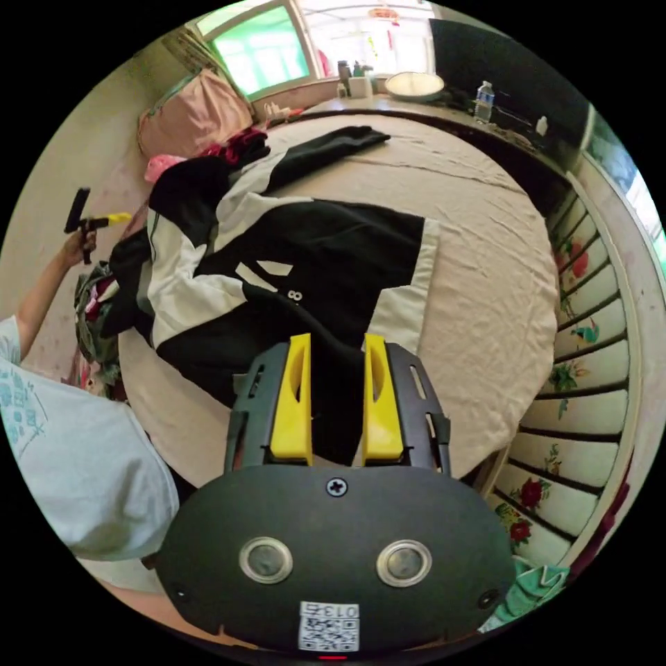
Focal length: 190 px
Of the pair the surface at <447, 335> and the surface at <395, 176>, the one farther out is the surface at <395, 176>.
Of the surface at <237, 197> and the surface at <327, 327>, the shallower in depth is the surface at <327, 327>.
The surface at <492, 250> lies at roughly 0.217 m from the camera.
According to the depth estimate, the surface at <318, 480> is 0.045 m from the camera.
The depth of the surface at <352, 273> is 0.216 m.
